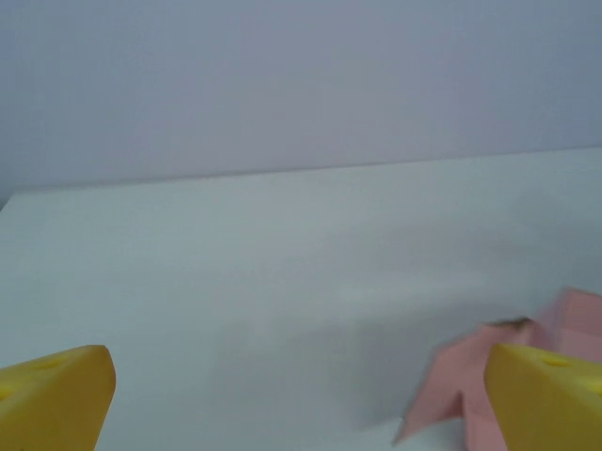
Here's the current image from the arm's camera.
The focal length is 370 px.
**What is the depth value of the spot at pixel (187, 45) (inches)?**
17.8 in

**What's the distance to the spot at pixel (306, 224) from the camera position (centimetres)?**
48.8 cm

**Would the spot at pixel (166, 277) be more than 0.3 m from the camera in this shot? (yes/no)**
yes

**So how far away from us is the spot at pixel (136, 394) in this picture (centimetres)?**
31.4 cm

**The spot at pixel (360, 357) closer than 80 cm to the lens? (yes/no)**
yes

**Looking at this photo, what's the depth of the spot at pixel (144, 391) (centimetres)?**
31.7 cm

